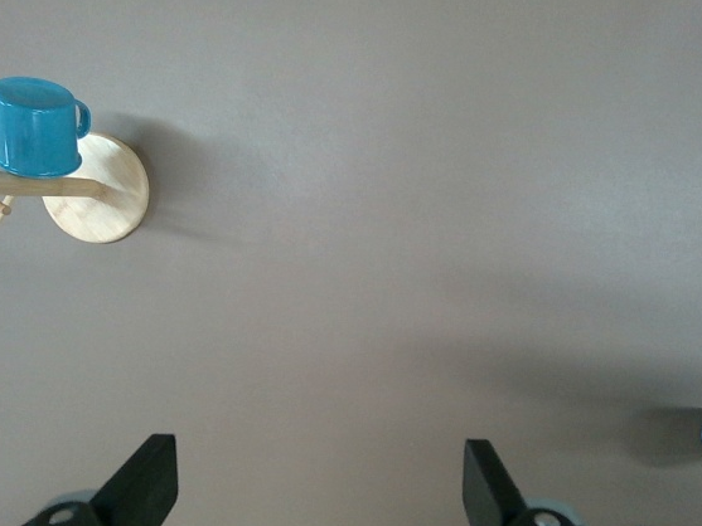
**Question:** Calculate the distance from the spot at pixel x=316, y=307 to the spot at pixel x=531, y=283. In cm, please. Use a full sentence.
**Answer:** The spot at pixel x=316, y=307 and the spot at pixel x=531, y=283 sit about 26.0 cm from each other.

**Question:** Please estimate how far the spot at pixel x=175, y=232 lies from the spot at pixel x=333, y=49. In cm, please. Use a full sentence.
**Answer:** From the spot at pixel x=175, y=232 to the spot at pixel x=333, y=49 it is 28.5 cm.

**Question:** What's the distance from my viewpoint to the spot at pixel x=333, y=49 (cm)? Use a full sentence.
**Answer:** The image puts the spot at pixel x=333, y=49 at a depth of 56.4 cm.

**Question:** Estimate the distance that separates the spot at pixel x=270, y=117 and the spot at pixel x=533, y=125. In cm, please. Use a full sentence.
**Answer:** As the crow flies, the spot at pixel x=270, y=117 to the spot at pixel x=533, y=125 is 30.3 cm.

**Question:** Checking: how far is the spot at pixel x=316, y=307 from my camera right now (cm)? Use a full sentence.
**Answer:** The spot at pixel x=316, y=307 has a depth from the camera of 60.1 cm.

**Question:** I'd like the distance from the camera to the spot at pixel x=175, y=232. In cm, please. Use a full sentence.
**Answer:** The spot at pixel x=175, y=232 has a depth from the camera of 59.8 cm.

**Question:** How far away does the spot at pixel x=270, y=117 sit from the point where this was shot (cm)? Use a full sentence.
**Answer:** The z-distance from the camera to the spot at pixel x=270, y=117 is 57.6 cm.

